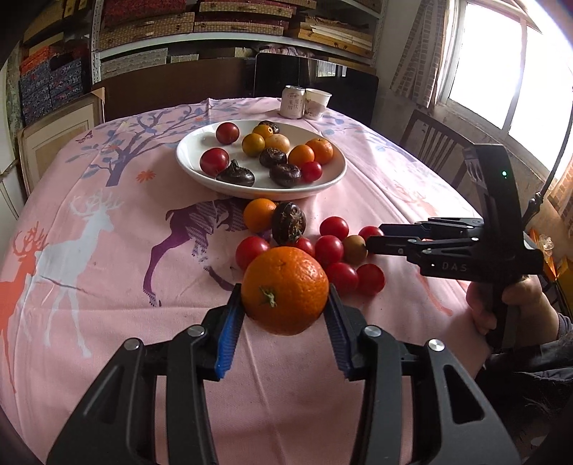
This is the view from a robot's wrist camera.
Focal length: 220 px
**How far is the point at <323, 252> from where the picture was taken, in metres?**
That's 0.199 metres.

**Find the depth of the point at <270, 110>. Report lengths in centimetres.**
About 57.1 centimetres from the camera.

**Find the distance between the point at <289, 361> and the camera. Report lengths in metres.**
The point at <289, 361> sits about 0.143 metres away.

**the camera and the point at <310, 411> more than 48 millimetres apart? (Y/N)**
Y

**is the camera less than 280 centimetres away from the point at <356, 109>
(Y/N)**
Y

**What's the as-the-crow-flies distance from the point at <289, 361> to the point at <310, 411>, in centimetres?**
Around 4.2 centimetres.

